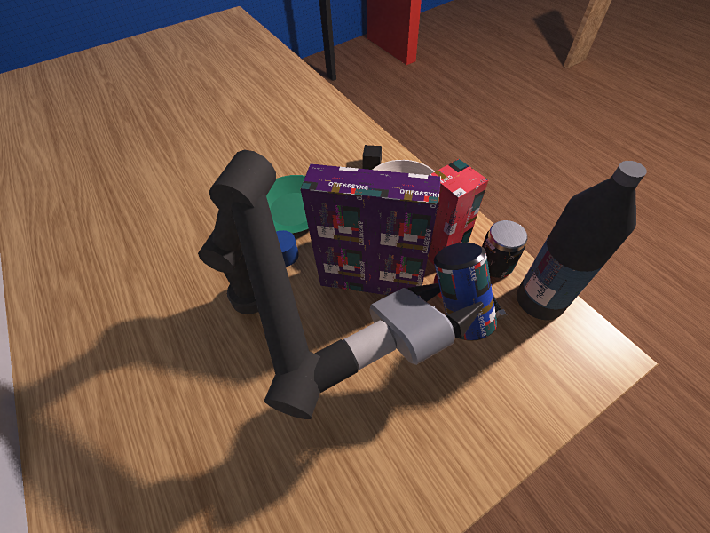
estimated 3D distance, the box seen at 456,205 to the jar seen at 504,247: 133 mm
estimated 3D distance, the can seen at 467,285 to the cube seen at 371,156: 530 mm
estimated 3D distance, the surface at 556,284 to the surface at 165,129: 1065 mm
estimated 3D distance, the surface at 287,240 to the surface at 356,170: 258 mm
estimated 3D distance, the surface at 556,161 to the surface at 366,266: 2086 mm
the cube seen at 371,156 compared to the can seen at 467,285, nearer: the can
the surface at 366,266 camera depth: 667 mm
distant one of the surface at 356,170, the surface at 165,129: the surface at 165,129
